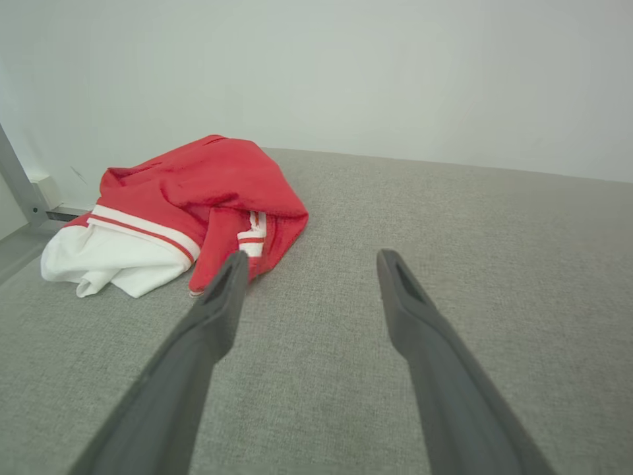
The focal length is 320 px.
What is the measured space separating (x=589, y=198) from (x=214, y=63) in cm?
66.1

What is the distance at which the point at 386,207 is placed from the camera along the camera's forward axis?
33.6 cm

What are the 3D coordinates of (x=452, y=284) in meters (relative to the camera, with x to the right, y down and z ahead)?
(0.105, 0.036, 0.247)

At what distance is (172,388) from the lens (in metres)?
0.061

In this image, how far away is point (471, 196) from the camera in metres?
0.362

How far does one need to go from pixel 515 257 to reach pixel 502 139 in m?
0.443

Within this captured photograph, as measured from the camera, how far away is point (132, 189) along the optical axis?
0.923ft

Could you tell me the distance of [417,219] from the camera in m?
0.318

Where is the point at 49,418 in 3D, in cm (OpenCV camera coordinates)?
(-15.7, 10.6, 17.2)

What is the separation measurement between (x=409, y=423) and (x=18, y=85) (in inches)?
42.27

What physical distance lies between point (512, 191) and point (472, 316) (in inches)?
8.97

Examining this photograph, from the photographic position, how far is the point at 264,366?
0.643ft

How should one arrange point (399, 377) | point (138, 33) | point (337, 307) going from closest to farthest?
point (399, 377), point (337, 307), point (138, 33)

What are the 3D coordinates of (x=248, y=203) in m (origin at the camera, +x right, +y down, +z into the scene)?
(-0.056, -0.028, 0.262)

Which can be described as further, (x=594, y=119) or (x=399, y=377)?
(x=594, y=119)

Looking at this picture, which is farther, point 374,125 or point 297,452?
point 374,125

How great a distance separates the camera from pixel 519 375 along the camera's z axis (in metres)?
0.191

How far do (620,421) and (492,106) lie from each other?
565 millimetres

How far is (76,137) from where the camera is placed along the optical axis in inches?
31.08

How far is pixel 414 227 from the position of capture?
30.5 cm

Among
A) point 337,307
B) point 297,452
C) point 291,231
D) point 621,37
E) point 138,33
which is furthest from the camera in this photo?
point 138,33

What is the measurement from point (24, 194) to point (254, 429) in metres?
0.990

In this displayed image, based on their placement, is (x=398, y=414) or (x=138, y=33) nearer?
(x=398, y=414)
